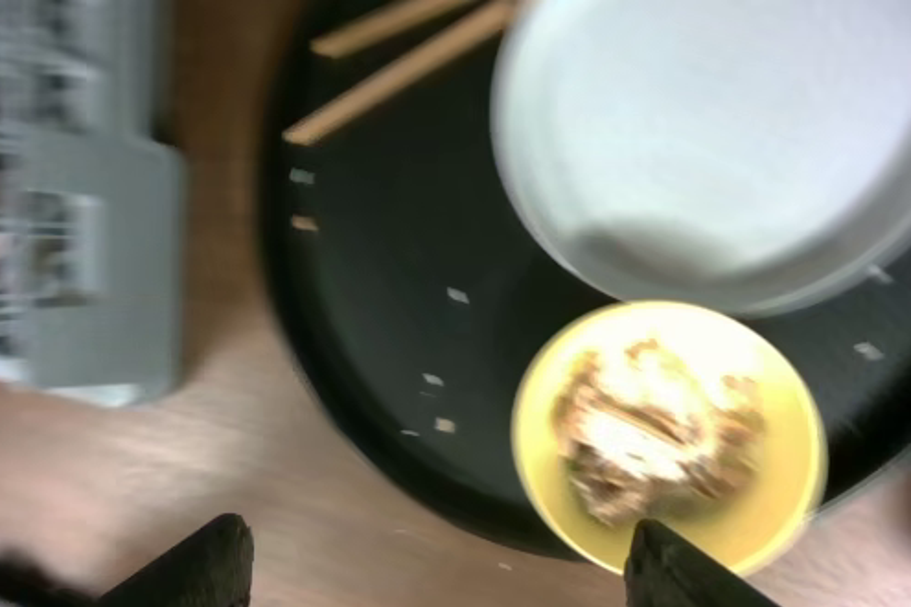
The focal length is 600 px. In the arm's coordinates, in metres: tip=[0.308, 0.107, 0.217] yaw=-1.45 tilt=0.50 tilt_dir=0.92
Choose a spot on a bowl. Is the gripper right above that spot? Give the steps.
Bowl: at (744, 530)
Going straight down, the gripper lands at: (593, 370)
Gap right in the picture ~ 0.067 m
Gap up in the picture ~ -0.065 m
Picture right, in the arm's axes = (cos(yaw), sin(yaw)) = (cos(-1.45), sin(-1.45)) = (0.121, -0.993)
Picture up, in the arm's axes = (-sin(yaw), cos(yaw)) = (0.993, 0.121)
Move = gap right * picture right + gap up * picture up = 0.067 * (0.121, -0.993) + (-0.065) * (0.993, 0.121) = (-0.056, -0.074) m
New position = tip + move = (0.308, 0.107) + (-0.056, -0.074) = (0.252, 0.033) m
Length of the move = sqrt((-0.056)**2 + (-0.074)**2) = 0.093 m
Lined up (within 0.02 m)? 0.093 >= 0.02, so no
